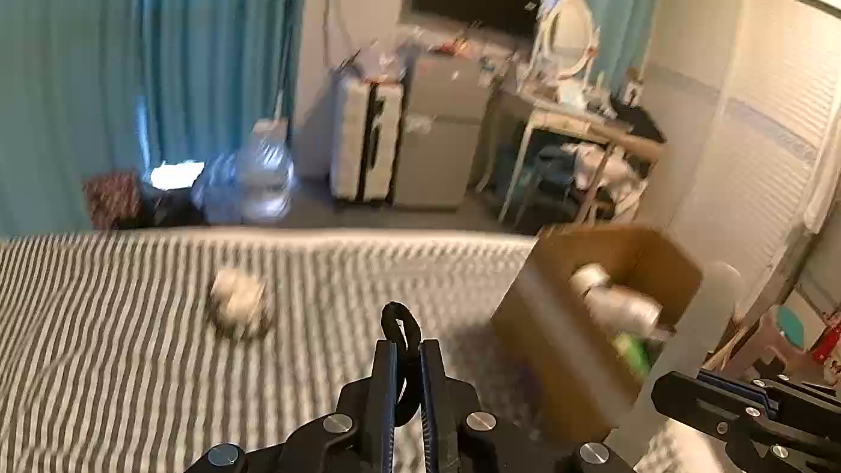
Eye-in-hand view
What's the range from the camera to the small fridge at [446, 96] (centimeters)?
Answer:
Seen from the camera, the small fridge at [446, 96] lies at a depth of 162.7 centimeters.
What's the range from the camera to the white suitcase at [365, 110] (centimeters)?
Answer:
Seen from the camera, the white suitcase at [365, 110] lies at a depth of 156.6 centimeters.
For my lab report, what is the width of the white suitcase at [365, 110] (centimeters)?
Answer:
The span of the white suitcase at [365, 110] from edge to edge is 29.5 centimeters.
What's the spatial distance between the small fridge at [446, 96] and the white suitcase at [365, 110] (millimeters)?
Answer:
The small fridge at [446, 96] and the white suitcase at [365, 110] are 389 millimeters apart.
